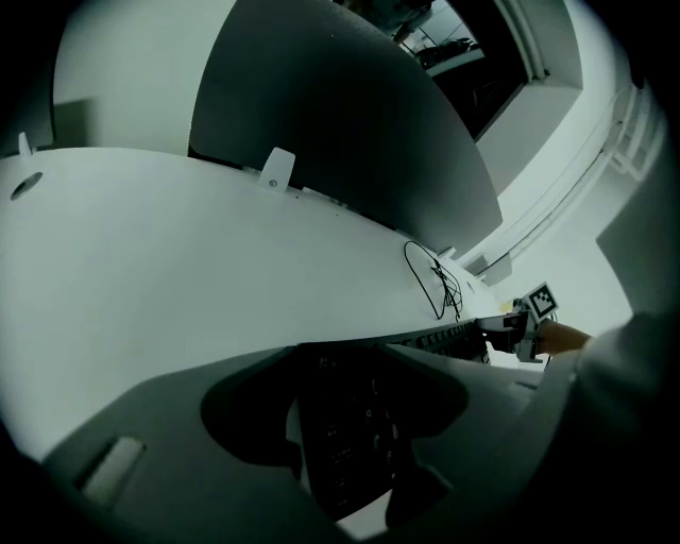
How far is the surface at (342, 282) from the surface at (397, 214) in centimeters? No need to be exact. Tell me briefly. About 23 cm, straight-line.
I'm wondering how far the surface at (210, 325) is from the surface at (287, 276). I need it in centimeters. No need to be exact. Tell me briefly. Estimated: 8 cm.
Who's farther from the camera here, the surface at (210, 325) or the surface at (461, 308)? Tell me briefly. I think the surface at (461, 308).
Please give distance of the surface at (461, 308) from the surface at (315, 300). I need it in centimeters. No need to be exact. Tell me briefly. Looks like 42 cm.
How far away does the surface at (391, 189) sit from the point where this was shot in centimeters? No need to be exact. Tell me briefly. Depth: 27 cm.
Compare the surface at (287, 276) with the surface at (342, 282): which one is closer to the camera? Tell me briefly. The surface at (287, 276) is the nearer one.
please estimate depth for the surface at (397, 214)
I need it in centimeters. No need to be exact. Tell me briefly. Close to 32 cm.
